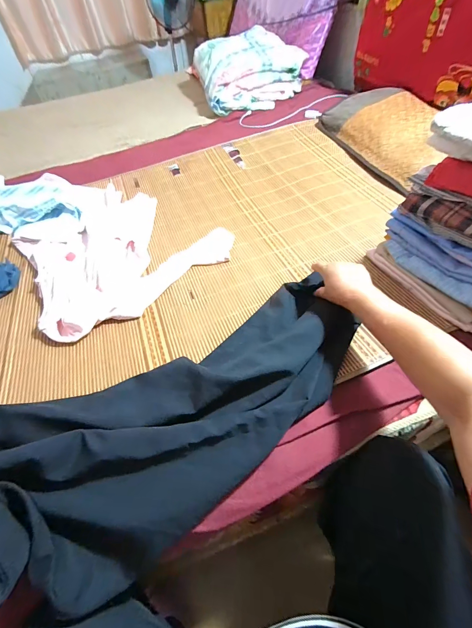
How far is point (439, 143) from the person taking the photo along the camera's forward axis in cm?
47.1

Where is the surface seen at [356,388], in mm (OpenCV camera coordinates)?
(201, 125, 480)

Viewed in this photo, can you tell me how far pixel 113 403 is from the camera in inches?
16.88

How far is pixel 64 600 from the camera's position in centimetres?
31.6

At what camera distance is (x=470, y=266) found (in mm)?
497

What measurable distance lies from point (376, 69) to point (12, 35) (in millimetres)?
2207

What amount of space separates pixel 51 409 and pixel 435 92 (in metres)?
1.35

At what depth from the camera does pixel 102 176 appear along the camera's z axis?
1.00 m

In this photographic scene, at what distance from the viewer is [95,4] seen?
1.85 metres

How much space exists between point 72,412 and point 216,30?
2451 millimetres

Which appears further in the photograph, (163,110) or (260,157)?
(163,110)

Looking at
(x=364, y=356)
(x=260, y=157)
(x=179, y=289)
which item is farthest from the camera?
(x=260, y=157)

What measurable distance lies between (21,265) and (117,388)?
1.737 ft

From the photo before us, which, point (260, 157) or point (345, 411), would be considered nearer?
point (345, 411)

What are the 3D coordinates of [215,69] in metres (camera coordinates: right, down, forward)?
(-0.085, -1.029, 1.204)

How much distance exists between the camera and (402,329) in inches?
14.53

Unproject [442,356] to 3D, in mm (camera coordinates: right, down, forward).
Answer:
(225, 46, 313)

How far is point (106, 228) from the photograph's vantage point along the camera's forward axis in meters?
0.80

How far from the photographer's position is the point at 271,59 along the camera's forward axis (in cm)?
118.9

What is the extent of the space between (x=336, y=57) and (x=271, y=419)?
5.629 feet

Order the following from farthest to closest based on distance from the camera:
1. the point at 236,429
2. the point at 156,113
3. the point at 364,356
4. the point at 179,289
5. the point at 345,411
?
the point at 156,113 > the point at 179,289 > the point at 364,356 > the point at 345,411 > the point at 236,429

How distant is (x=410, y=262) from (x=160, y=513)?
61.3 centimetres

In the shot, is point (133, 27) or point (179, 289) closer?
point (179, 289)
